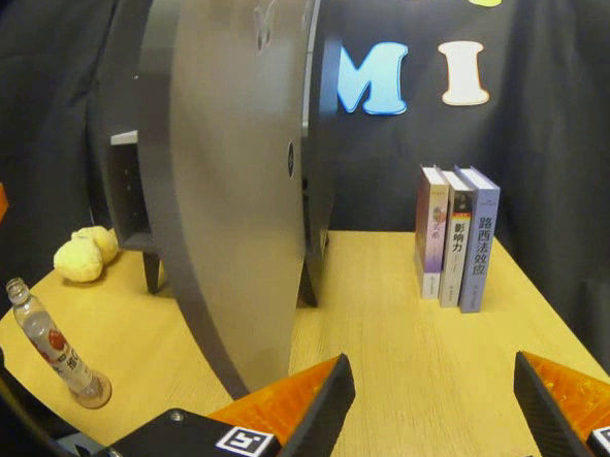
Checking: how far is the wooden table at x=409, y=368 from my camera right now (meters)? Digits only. 0.426
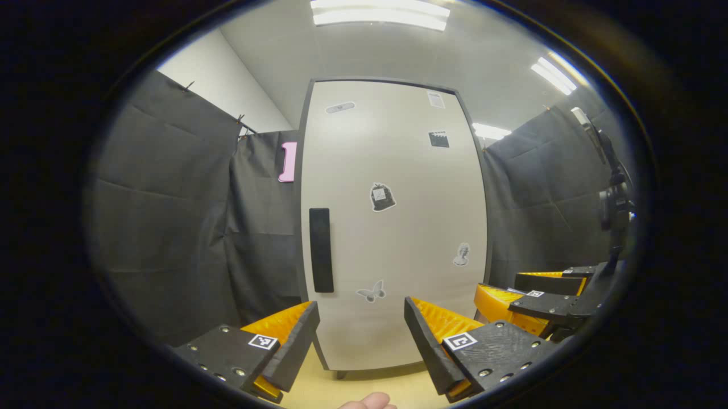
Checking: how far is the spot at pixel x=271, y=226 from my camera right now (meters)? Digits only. 0.734
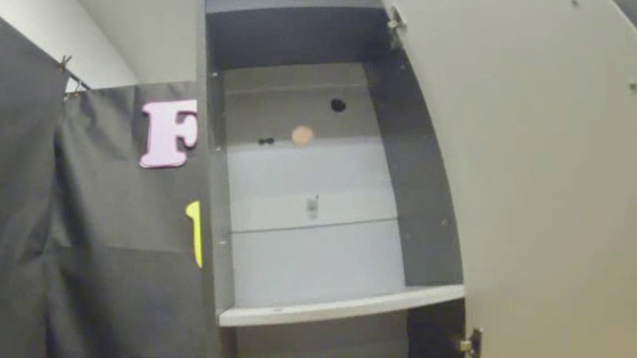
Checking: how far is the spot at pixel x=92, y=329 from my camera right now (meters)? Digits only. 0.636
